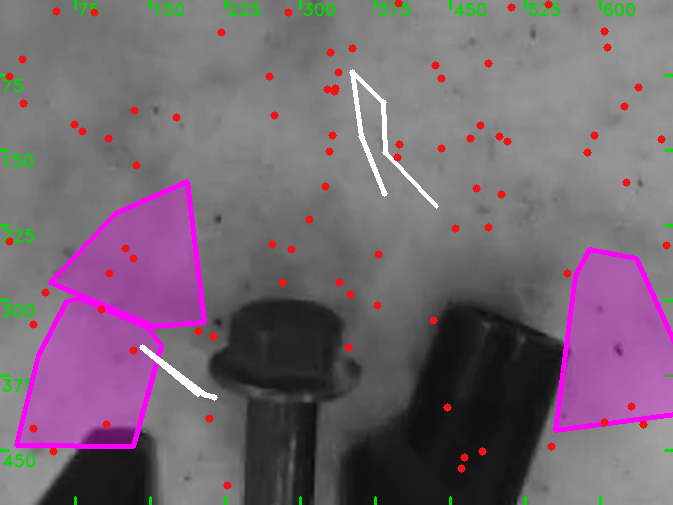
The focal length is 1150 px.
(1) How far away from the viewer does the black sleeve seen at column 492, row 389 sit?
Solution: 0.159 meters
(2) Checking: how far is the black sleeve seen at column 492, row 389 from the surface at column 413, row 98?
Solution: 0.042 meters
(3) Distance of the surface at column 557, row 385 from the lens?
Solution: 0.163 meters
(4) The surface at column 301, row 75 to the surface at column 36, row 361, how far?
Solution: 0.055 meters
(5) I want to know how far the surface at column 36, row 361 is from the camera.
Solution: 0.159 meters
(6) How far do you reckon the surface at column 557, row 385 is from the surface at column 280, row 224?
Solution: 0.044 meters
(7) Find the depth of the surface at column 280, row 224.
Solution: 0.164 meters
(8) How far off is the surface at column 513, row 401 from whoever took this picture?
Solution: 0.159 meters
